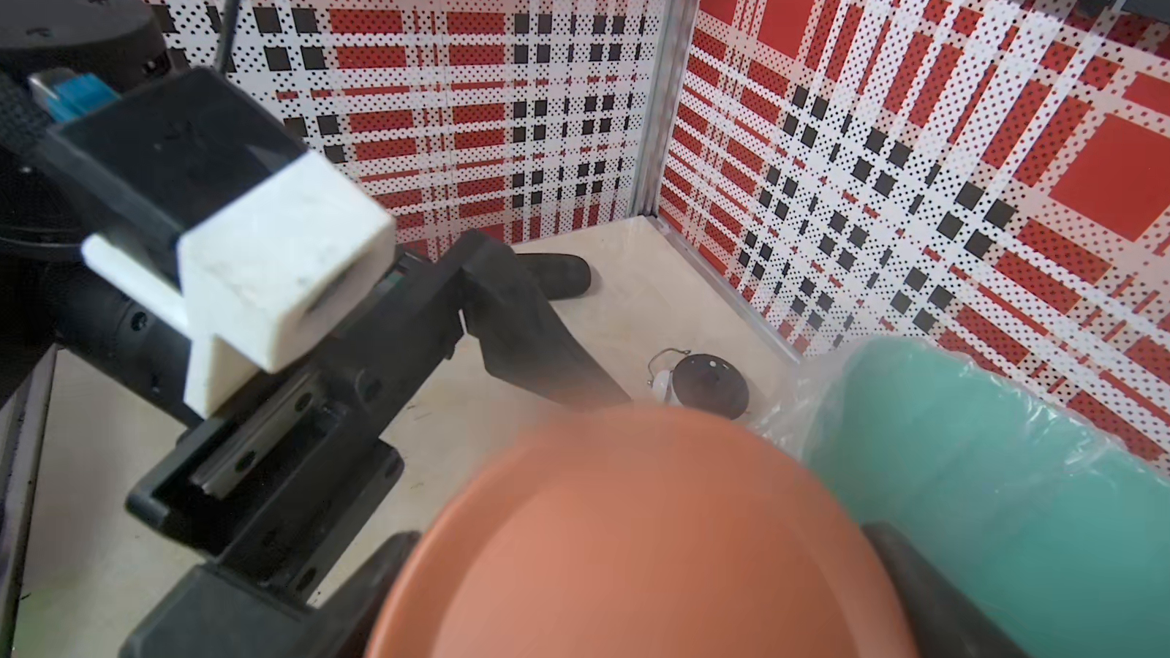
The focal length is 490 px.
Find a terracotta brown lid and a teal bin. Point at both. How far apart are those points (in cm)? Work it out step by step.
Terracotta brown lid: pixel (643, 585), depth ≈ 7.6 cm
Teal bin: pixel (1092, 558), depth ≈ 28.6 cm
Gap in the image plane ≈ 28.4 cm
Depth gap = 28.6 − 7.6 = 21.0 cm
Total distance = √(gap in the image plane² + depth gap²) = √(28.4² + 21.0²) = 35.3 cm
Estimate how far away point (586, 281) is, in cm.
66.6
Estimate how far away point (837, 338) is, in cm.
65.8
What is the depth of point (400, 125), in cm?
59.8
